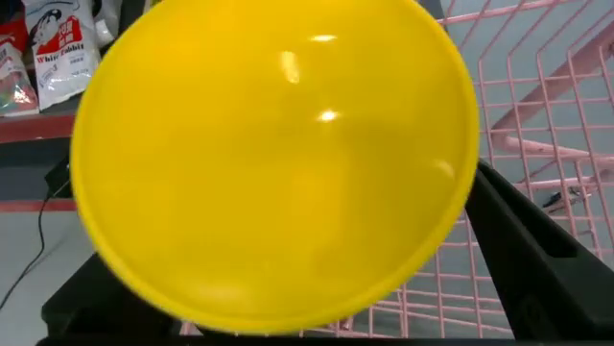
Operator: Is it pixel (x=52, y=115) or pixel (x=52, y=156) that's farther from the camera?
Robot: pixel (x=52, y=156)
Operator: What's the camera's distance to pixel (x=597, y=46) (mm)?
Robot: 288 millimetres
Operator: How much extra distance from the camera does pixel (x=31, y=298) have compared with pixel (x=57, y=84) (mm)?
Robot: 536 millimetres
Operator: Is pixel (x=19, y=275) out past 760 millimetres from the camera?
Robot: yes
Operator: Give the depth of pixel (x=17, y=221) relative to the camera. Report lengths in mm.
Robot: 1134 millimetres
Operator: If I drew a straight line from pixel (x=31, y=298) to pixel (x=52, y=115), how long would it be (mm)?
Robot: 877 millimetres
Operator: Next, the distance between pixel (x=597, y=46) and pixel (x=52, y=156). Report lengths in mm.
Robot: 1311 millimetres
